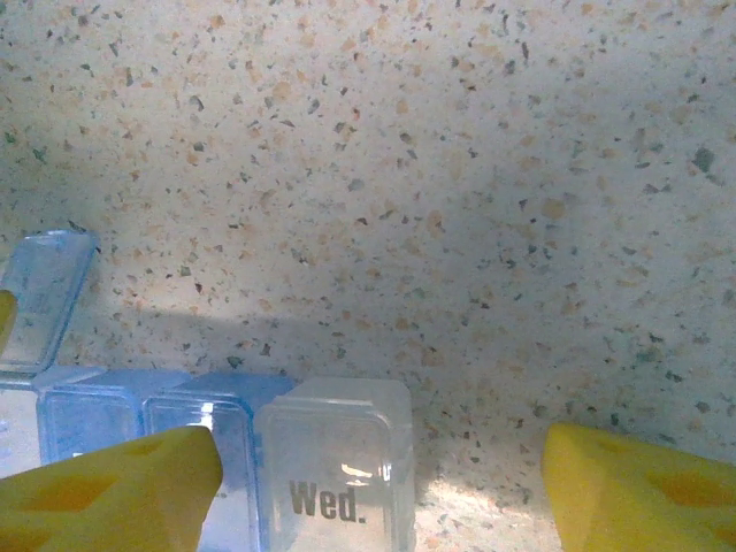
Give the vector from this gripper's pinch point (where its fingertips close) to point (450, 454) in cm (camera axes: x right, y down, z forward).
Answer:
(1.7, 0.5, 0.9)

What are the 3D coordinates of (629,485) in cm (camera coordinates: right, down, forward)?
(3.8, 3.0, 6.5)

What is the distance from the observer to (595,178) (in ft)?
0.289

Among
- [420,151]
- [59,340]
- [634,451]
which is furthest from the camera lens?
[59,340]

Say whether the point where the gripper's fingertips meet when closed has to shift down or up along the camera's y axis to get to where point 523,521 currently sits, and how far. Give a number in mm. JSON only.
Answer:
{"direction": "down", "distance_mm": 19}

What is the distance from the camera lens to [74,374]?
0.118 meters

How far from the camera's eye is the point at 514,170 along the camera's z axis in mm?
92

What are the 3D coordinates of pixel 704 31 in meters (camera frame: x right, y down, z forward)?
(0.060, -0.045, 0.081)

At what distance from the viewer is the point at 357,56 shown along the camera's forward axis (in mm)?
99

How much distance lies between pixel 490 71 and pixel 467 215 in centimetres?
2.9

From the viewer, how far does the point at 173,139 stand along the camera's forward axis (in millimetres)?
114

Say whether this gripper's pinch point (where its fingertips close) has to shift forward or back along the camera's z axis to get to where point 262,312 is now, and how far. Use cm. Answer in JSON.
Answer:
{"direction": "forward", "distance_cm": 1.9}

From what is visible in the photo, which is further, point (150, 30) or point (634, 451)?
point (150, 30)

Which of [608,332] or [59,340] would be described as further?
[59,340]

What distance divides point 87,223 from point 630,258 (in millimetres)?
135

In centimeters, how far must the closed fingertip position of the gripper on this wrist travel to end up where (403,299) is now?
3.2

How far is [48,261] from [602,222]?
0.145 m

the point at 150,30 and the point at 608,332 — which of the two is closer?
the point at 608,332

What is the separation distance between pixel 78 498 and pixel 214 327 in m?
0.051

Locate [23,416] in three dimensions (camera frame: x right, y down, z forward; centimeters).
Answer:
(-8.3, 3.3, 10.7)

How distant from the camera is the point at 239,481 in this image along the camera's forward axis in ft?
0.322

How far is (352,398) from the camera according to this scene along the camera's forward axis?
0.304 ft

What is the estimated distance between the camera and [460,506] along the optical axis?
4.04 inches

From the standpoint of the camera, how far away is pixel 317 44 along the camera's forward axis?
0.331ft

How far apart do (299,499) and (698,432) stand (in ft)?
0.264

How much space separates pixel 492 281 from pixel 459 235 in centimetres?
1.2

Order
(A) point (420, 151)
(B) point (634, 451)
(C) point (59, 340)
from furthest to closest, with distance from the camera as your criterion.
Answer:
1. (C) point (59, 340)
2. (A) point (420, 151)
3. (B) point (634, 451)
